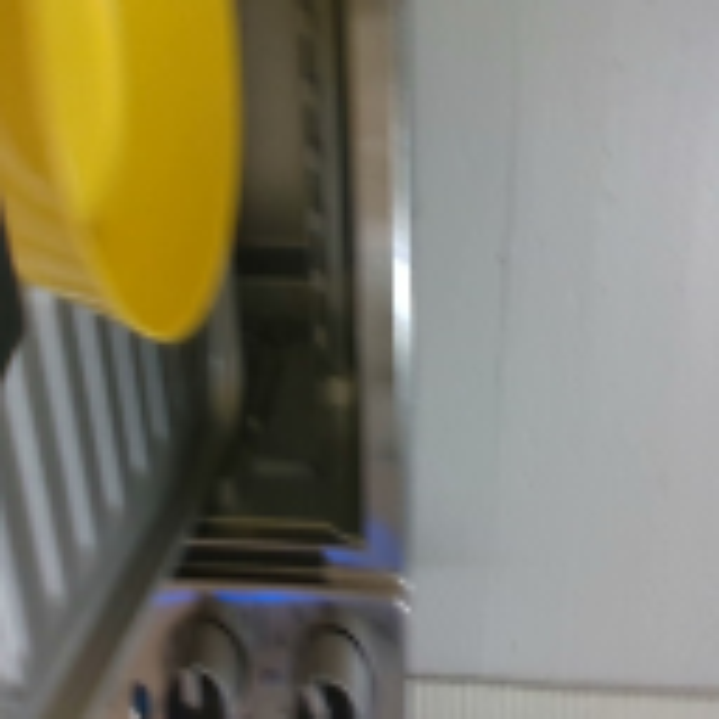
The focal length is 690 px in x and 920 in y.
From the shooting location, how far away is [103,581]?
283 mm

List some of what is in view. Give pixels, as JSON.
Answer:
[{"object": "yellow dish", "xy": [109, 154]}]

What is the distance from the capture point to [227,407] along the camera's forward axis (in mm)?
384

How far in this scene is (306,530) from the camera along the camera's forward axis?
1.108 feet

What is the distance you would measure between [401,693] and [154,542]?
128mm

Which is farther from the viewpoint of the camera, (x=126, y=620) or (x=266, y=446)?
(x=266, y=446)

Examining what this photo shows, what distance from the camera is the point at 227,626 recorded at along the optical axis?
1.100ft

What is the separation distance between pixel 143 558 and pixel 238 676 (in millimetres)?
71

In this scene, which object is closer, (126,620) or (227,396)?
(126,620)

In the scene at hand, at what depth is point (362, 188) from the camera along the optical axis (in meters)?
0.293

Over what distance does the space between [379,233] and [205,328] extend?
0.412 ft

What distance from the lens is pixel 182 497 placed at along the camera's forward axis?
1.090ft

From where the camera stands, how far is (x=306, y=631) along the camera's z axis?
332mm

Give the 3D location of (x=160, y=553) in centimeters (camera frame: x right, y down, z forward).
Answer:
(-8.7, 6.3, 30.2)

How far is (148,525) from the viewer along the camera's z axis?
0.315 metres

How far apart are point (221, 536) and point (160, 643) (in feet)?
0.165

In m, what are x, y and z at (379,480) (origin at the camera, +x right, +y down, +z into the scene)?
(0.009, 0.043, 0.321)
